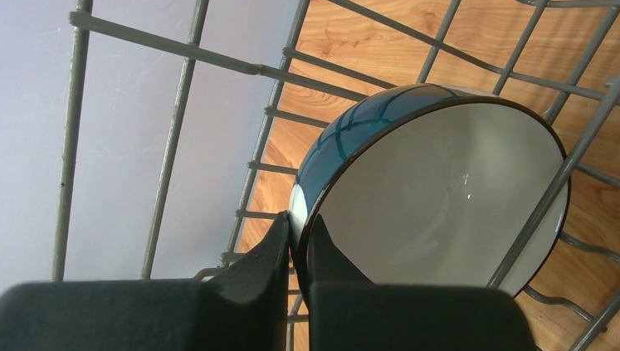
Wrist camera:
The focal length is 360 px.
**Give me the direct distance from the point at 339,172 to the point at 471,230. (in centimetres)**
8.9

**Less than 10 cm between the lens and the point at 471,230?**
No.

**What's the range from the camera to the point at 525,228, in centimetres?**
14.3

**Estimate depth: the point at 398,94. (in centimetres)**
12.7

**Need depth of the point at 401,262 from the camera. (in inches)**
6.6

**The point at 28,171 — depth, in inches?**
21.4

